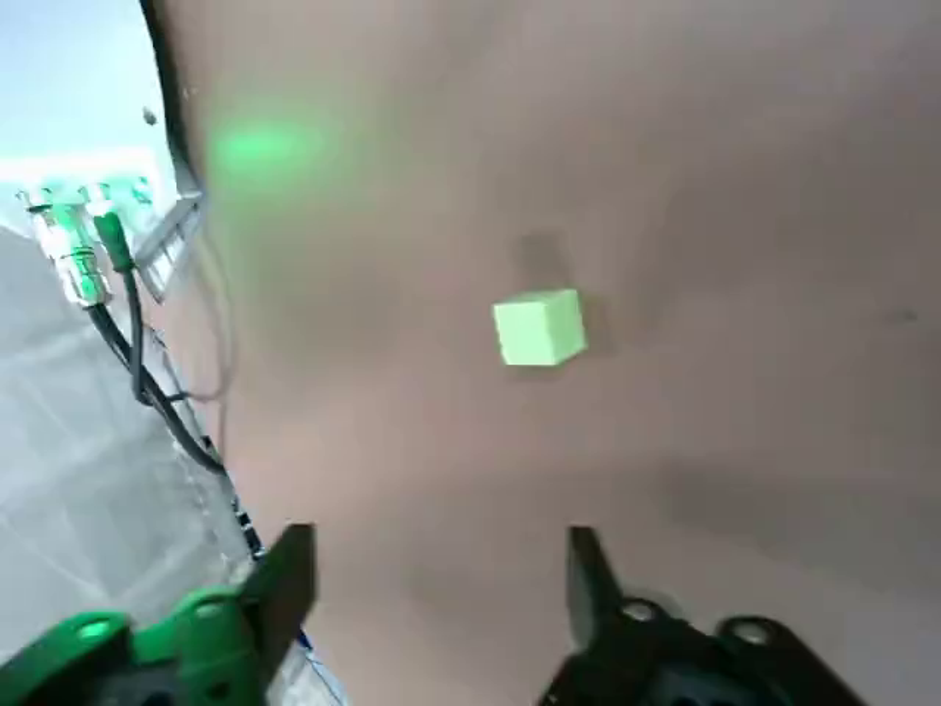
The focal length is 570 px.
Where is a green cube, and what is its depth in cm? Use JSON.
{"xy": [540, 327], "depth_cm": 17.4}
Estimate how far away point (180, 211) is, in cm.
36.2
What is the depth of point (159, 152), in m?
0.33
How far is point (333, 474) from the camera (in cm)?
33.9
